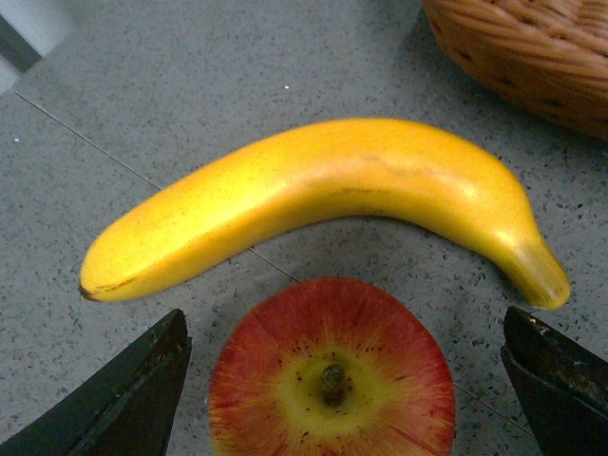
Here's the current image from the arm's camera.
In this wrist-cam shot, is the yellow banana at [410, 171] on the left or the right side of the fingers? Right, that's it.
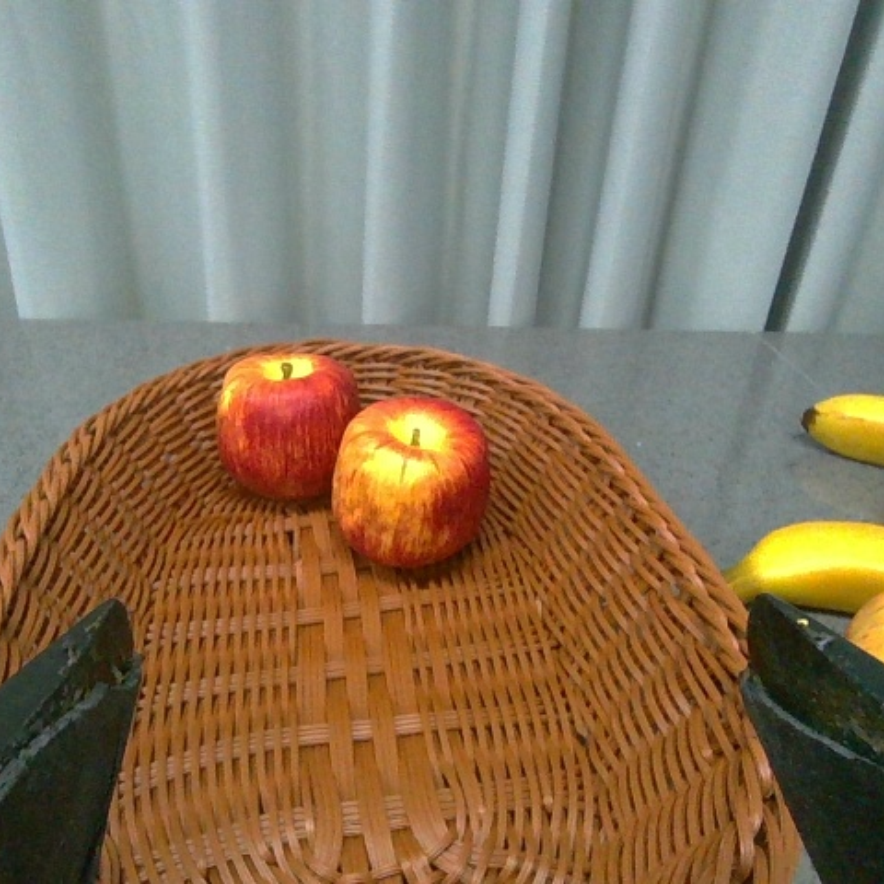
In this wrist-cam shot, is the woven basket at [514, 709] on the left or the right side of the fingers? Right, that's it.
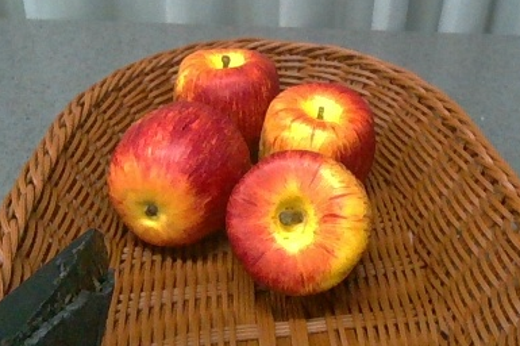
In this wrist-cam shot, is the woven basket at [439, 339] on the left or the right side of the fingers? Right, that's it.
